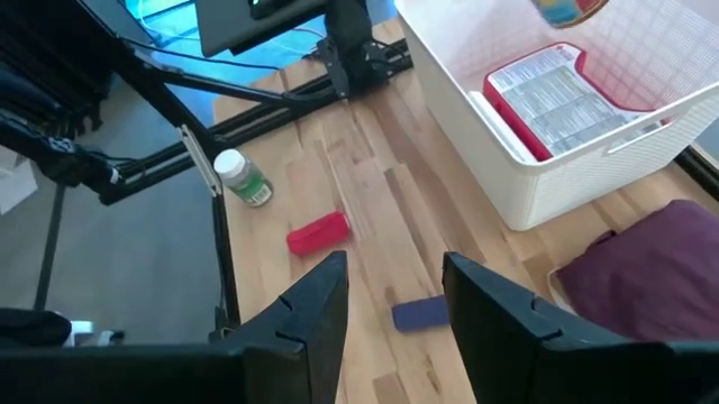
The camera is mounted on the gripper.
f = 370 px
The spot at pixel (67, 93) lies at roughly 99 in from the camera.
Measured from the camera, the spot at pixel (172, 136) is 88 in away.
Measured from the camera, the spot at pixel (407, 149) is 27 in away.
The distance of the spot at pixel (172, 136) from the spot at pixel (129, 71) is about 72 in.
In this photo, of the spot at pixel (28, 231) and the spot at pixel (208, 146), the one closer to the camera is the spot at pixel (208, 146).
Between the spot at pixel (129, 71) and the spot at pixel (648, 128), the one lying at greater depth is the spot at pixel (129, 71).
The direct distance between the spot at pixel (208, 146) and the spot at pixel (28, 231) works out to 87 in.
